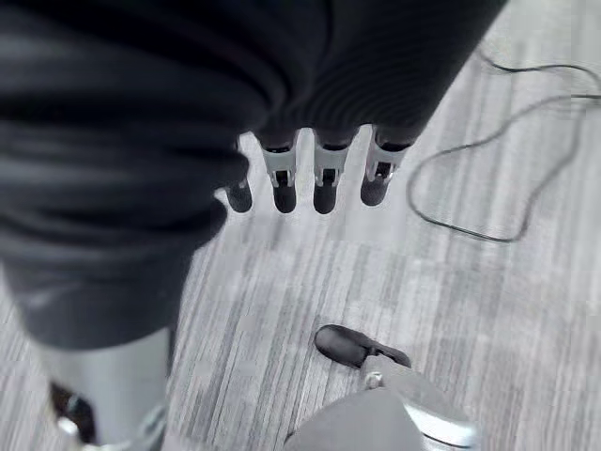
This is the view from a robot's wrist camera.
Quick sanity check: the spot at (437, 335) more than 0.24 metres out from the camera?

yes

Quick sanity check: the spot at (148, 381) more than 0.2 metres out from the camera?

no

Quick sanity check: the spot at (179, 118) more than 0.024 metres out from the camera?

yes

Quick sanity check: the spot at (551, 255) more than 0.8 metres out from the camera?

no

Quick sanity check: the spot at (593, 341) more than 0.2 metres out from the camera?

yes

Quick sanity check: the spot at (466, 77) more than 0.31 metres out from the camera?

yes

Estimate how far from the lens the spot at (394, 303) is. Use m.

approximately 0.594 metres

